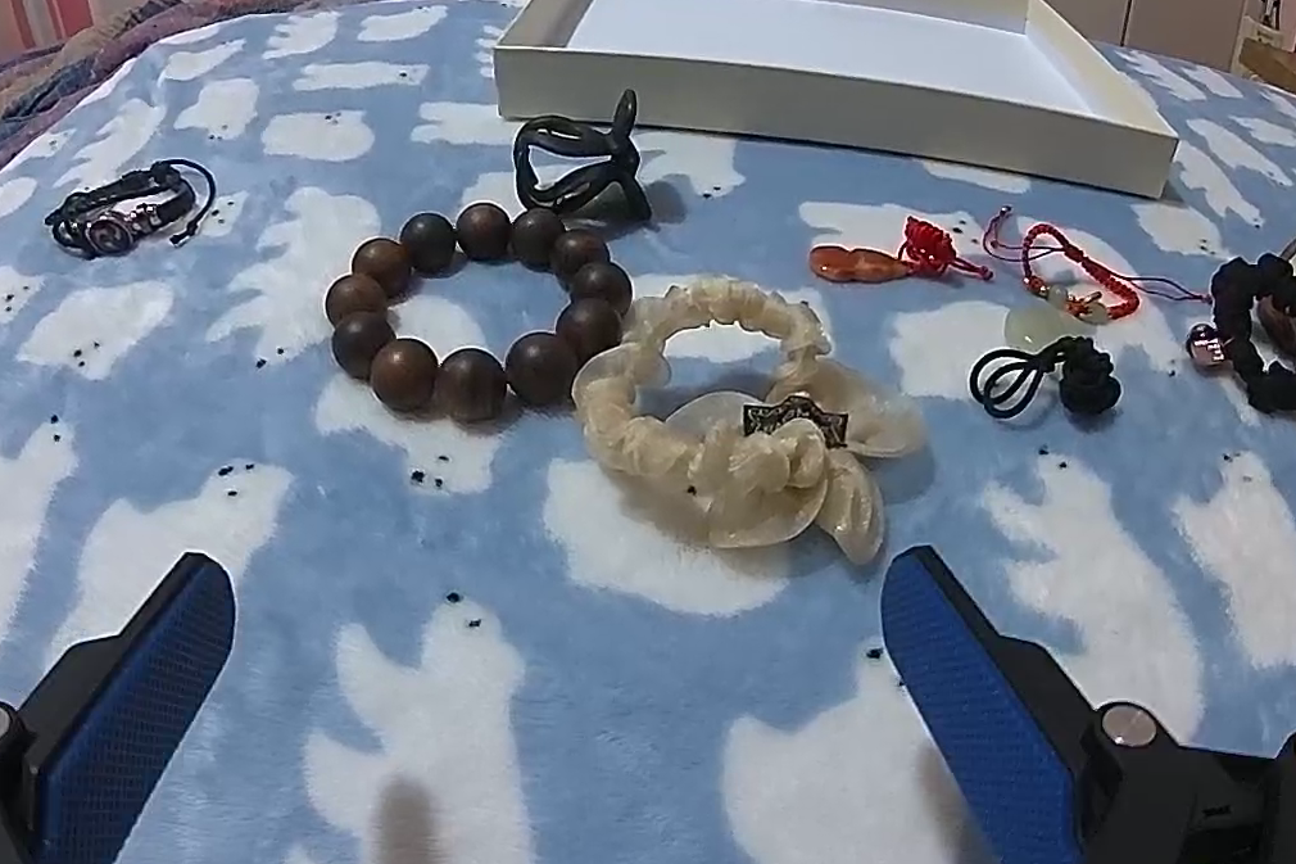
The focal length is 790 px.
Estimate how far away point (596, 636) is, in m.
0.165
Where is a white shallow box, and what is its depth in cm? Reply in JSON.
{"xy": [770, 44], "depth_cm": 43.7}
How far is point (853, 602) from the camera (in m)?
0.167
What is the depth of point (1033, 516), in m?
0.179
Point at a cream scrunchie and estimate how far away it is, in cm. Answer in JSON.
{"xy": [742, 491], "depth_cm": 17.0}
